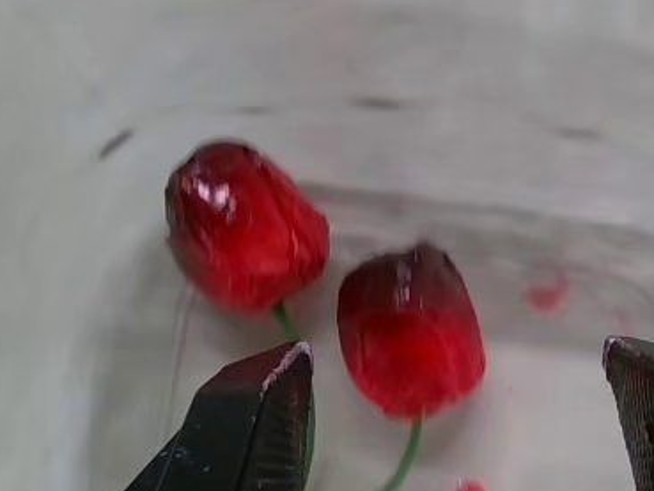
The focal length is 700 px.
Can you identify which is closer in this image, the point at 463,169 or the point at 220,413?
the point at 220,413

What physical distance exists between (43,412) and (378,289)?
7.4cm

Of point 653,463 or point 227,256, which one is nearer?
point 653,463

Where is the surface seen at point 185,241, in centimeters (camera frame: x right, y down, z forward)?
(-2.7, 0.0, 13.5)

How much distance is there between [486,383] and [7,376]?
98mm

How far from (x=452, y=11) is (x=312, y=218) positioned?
0.058 m

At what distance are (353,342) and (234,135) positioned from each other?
5.4 centimetres

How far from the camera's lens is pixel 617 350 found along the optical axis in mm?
101

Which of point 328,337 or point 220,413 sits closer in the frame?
point 220,413

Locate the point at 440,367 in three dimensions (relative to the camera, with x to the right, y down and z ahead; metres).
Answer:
(0.020, 0.022, 0.124)

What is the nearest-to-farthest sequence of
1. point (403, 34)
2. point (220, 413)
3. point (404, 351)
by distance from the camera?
point (220, 413) < point (404, 351) < point (403, 34)

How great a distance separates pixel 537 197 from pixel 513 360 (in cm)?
3.5

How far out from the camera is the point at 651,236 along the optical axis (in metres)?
0.143

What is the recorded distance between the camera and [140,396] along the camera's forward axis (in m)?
0.145

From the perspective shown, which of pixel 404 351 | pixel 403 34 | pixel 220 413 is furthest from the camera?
pixel 403 34

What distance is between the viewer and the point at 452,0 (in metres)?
0.158

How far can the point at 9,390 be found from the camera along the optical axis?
14.6 cm

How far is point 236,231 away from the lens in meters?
0.132

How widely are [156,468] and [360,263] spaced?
73 mm

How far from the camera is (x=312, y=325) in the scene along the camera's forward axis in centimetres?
14.6

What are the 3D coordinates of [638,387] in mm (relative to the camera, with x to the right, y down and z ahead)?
(40, 18, 85)

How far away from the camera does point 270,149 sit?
6.01 inches

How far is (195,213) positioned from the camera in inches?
5.24
